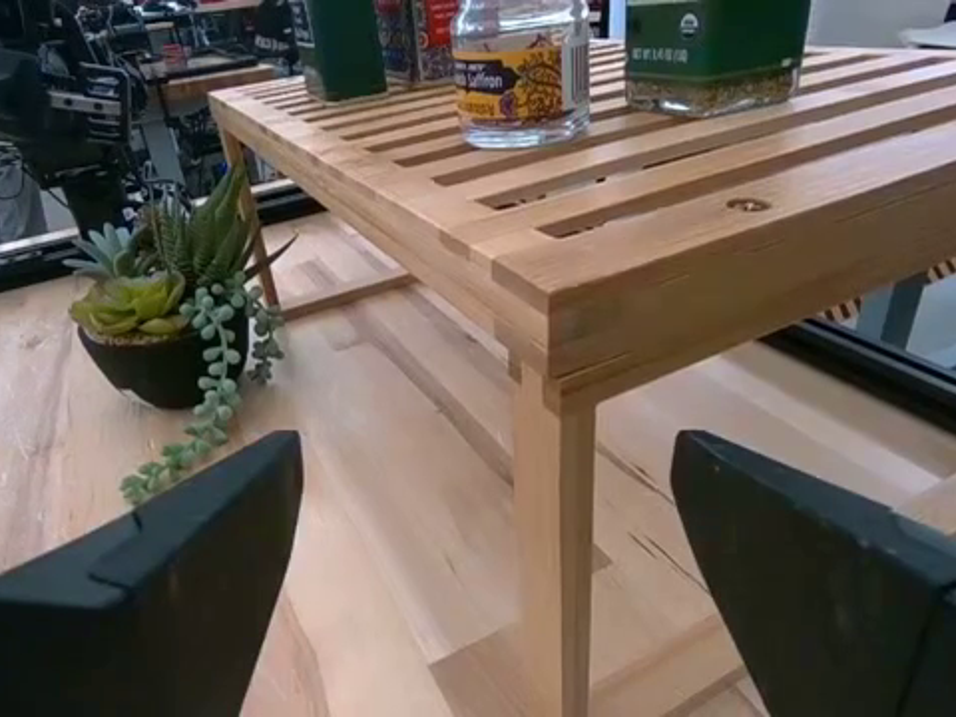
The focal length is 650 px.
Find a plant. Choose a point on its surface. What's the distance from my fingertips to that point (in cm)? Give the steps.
Where the fingertips would meet: pixel (494, 464), depth: about 10.9 cm
Plant: pixel (126, 307), depth: about 36.2 cm
Ahead = object depth - fingertip depth = 36.2 - 10.9 = 25.3 cm
Right of the fingertips: about -18.2 cm
Down from the fingertips: about -4.5 cm
Distance = sqrt(ahead^2 + right^2 + down^2) = sqrt(25.3^2 + (-18.2)^2 + (-4.5)^2) = 31.5 cm
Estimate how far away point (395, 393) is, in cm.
39.0
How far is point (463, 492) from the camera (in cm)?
31.0
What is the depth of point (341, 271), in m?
0.561
